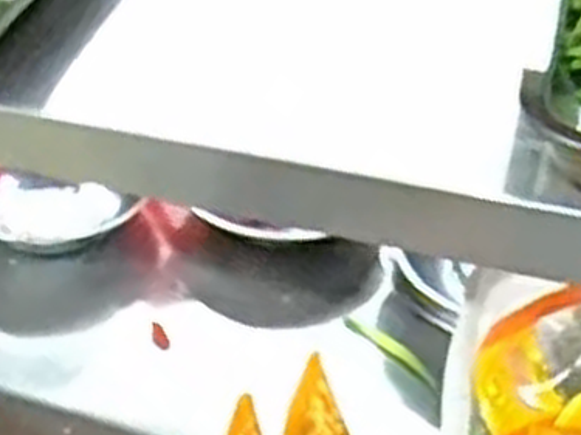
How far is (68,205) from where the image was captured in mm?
973

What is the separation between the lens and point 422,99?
84.2 cm

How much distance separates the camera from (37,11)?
27.68 inches

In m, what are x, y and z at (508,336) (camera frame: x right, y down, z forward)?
(0.131, 0.074, 0.769)

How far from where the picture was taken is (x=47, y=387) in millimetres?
826

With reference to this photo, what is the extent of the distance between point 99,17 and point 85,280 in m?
0.293

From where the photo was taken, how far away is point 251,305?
974mm

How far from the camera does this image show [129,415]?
0.817 metres

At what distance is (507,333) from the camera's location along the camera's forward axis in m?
0.770

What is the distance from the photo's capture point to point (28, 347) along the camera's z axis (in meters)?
0.861

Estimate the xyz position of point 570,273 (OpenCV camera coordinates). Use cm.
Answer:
(13.2, 2.7, 60.8)

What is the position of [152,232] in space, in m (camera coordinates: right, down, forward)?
(-0.116, 0.013, 0.981)

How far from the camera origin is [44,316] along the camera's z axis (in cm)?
95.7
